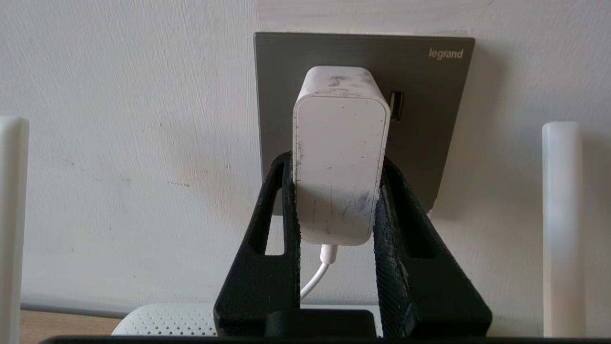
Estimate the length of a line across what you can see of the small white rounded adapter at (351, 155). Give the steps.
Actual size ≈ 3.1 cm
Endpoints: (292, 153), (383, 157)
Apparent size = √((383 - 292)² + (157 - 153)²) = 91 px
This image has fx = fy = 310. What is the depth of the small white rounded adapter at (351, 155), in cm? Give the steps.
Distance = focal length · actual size / apparent size = 310 · 3.1 / 91 = 10.6 cm
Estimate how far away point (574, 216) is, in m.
0.129
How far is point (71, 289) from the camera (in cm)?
23.9
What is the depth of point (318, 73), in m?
0.123
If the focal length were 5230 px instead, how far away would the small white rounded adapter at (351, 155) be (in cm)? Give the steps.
Distance = focal length · actual size / apparent size = 5230 · 3.1 / 91 = 178.2 cm
